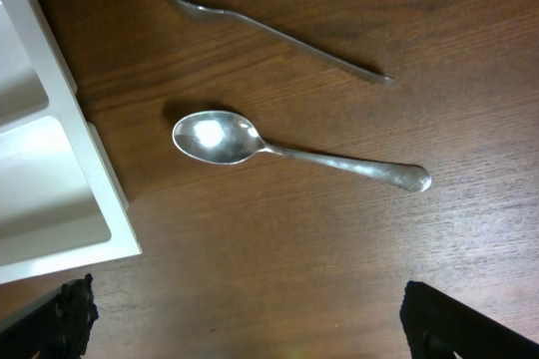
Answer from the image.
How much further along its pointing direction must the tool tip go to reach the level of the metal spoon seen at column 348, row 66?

158 mm

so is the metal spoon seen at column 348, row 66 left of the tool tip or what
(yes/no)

no

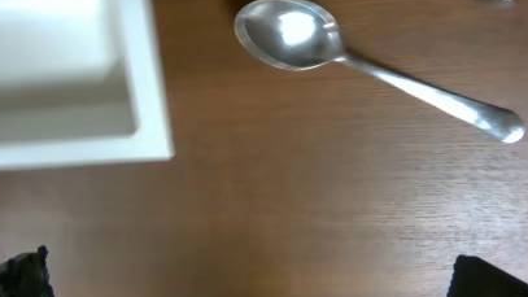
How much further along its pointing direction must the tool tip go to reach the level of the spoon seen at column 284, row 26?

185 mm

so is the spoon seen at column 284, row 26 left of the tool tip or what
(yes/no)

no

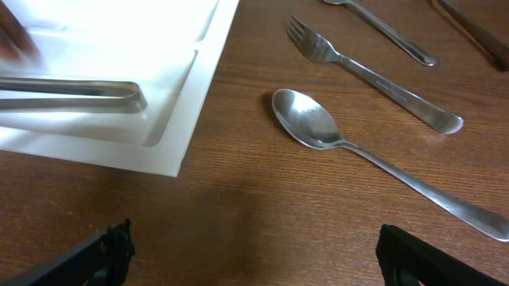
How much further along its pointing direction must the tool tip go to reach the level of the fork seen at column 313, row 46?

215 mm

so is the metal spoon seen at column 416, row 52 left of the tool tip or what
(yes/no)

no

